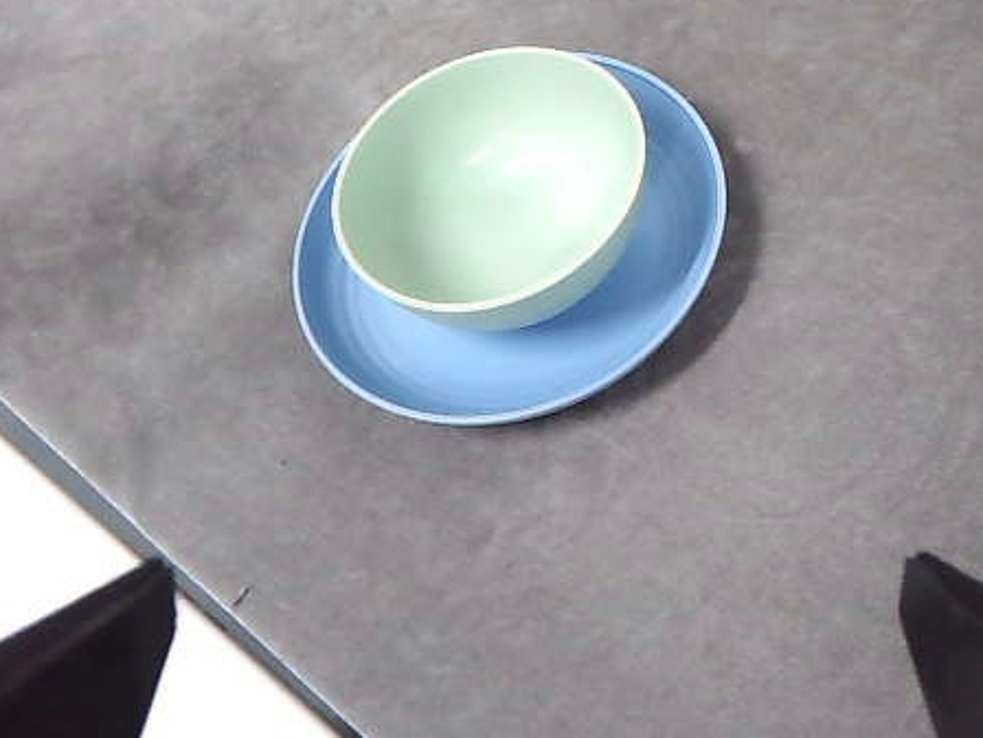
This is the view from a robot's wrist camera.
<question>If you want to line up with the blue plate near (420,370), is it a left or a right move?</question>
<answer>left</answer>
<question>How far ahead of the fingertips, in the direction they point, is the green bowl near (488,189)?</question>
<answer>Around 354 mm to go.</answer>
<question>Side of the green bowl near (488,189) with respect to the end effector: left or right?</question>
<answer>Left, I think.</answer>
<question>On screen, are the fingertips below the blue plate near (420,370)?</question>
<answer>Yes.</answer>
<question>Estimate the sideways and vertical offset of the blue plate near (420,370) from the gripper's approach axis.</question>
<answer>The gripper should go 52 mm left and 93 mm down.</answer>
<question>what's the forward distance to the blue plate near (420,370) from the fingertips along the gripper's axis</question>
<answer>298 mm from the fingertips.</answer>
